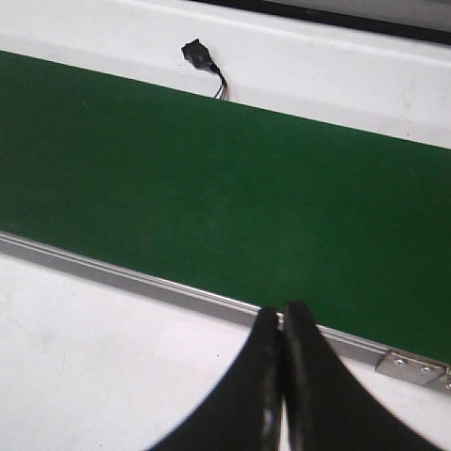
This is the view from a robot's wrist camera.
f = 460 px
how far to the green conveyor belt at (x=441, y=254) from the fingertips
Give it in centimeters. -> The green conveyor belt at (x=441, y=254) sits 19.7 centimetres from the gripper's fingertips.
